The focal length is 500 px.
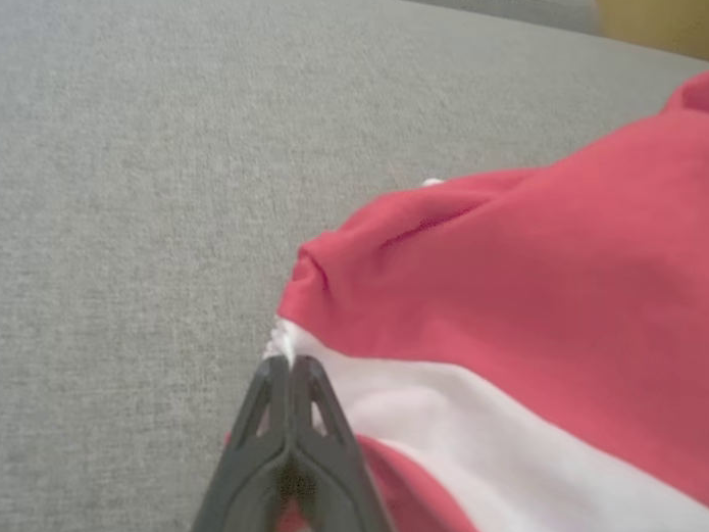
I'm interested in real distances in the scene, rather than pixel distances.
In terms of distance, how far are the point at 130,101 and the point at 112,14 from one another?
0.08 metres

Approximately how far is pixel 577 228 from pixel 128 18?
9.64 inches

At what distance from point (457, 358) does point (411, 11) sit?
1.002 feet

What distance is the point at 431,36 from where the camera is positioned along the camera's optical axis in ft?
1.07

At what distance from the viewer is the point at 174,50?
23.9 centimetres

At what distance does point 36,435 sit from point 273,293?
80 millimetres

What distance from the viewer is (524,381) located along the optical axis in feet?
0.35

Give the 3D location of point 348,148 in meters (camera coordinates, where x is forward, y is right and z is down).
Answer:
(0.221, -0.003, -0.049)

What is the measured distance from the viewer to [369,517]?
6.4 cm

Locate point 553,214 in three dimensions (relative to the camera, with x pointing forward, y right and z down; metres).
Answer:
(0.107, 0.039, -0.010)

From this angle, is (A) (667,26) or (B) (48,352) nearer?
(B) (48,352)

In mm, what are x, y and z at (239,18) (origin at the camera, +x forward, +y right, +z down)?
(280, -63, -133)

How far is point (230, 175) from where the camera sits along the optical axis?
7.53 inches

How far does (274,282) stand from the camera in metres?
0.17

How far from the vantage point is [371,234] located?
11.5cm

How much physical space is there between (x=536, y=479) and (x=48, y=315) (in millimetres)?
133

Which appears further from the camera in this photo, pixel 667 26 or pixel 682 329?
pixel 667 26

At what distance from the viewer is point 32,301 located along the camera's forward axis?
13.6 centimetres

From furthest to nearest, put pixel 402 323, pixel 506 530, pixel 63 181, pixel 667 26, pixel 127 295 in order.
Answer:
pixel 667 26, pixel 63 181, pixel 127 295, pixel 402 323, pixel 506 530

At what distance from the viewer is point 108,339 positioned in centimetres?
13.5

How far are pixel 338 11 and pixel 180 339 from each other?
0.25 m

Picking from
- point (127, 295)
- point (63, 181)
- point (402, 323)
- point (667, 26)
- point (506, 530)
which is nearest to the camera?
point (506, 530)
